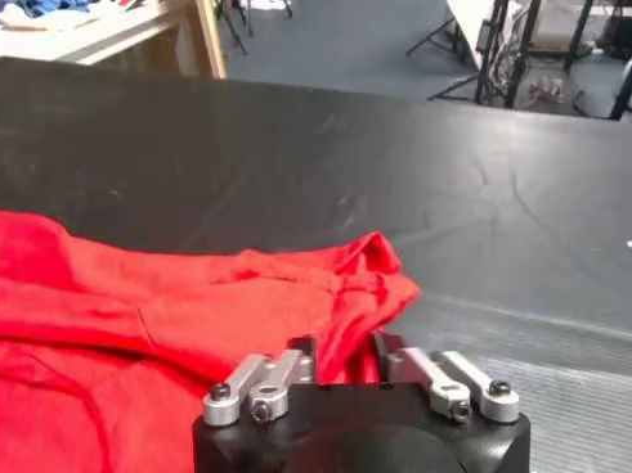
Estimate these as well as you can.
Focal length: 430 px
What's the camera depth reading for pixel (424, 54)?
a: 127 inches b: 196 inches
a: 127 inches
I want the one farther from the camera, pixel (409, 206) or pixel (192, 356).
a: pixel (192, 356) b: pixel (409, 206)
b: pixel (409, 206)
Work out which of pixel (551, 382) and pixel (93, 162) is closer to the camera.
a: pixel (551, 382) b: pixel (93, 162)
a: pixel (551, 382)
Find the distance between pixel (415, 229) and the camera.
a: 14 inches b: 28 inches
a: 14 inches
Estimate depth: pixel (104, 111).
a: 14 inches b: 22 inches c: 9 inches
b: 22 inches
